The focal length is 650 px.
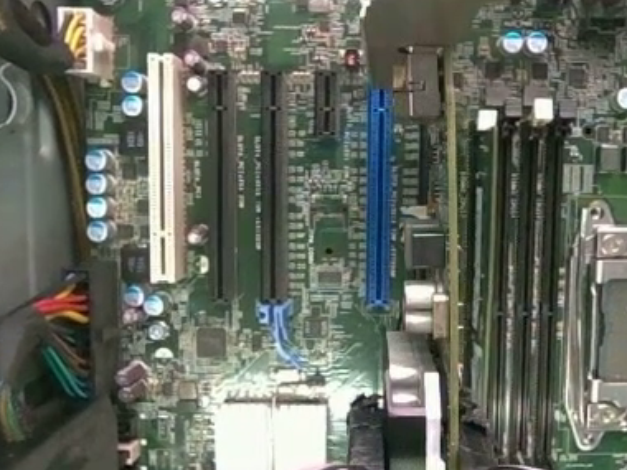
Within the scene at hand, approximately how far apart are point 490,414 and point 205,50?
7.26 inches

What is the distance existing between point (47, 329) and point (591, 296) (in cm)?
20.1

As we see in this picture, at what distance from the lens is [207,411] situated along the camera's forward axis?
271 mm

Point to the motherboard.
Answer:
(304,238)

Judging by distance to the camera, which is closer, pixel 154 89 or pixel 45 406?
pixel 45 406

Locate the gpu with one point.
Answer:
(423, 370)

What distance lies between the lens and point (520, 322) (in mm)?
254

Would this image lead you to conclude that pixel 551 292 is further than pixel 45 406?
Yes

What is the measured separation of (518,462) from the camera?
258mm

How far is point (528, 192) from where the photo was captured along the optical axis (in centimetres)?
24.9

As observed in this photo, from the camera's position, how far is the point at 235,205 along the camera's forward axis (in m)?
0.262

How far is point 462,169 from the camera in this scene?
253 millimetres

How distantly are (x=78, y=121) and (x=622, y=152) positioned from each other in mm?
212

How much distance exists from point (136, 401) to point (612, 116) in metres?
0.224

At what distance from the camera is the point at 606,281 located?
0.247 metres

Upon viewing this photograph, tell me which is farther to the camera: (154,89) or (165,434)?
(165,434)

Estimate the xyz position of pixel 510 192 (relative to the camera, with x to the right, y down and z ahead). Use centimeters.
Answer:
(7.8, -1.7, 25.0)

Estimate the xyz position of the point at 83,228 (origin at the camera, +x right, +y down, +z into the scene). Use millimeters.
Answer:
(-89, -3, 264)

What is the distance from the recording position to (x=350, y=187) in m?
0.258
